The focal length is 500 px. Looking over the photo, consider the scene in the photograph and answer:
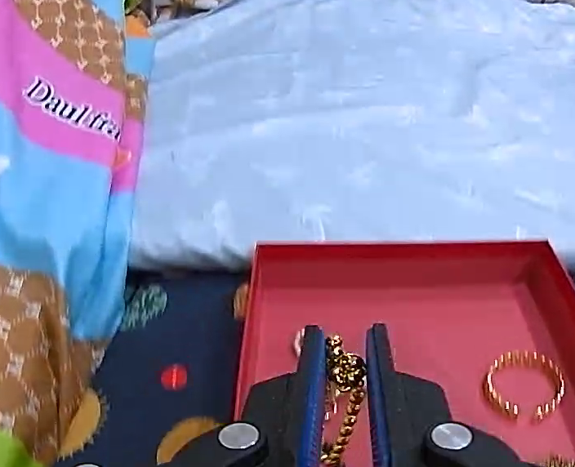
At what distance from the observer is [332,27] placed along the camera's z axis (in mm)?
868

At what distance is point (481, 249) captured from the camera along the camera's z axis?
379mm

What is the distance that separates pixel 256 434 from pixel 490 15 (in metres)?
1.044

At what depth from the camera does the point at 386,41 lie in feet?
2.682

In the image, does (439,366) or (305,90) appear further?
(305,90)

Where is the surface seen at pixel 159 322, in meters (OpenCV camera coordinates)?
(-0.102, 0.071, 0.387)

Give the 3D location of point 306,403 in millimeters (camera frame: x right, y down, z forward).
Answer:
(3, 32, 89)

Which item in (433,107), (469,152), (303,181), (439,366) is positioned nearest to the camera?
(439,366)

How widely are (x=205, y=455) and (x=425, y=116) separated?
22.19 inches

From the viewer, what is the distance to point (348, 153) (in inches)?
19.98

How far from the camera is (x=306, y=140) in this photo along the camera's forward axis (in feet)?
1.732

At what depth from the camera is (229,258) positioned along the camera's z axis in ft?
1.329

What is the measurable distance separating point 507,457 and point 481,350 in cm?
30.6

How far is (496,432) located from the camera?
0.957ft

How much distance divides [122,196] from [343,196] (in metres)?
0.201

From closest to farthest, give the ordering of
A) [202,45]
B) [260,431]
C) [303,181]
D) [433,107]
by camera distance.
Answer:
[260,431], [303,181], [433,107], [202,45]

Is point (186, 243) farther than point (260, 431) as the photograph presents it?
Yes

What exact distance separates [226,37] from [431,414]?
83.0 centimetres

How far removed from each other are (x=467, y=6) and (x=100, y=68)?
0.764 metres

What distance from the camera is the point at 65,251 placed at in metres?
0.352

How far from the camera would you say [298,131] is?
0.540m

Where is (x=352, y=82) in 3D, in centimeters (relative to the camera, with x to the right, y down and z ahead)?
(8.7, -20.6, 66.2)

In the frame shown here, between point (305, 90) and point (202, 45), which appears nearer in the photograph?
point (305, 90)
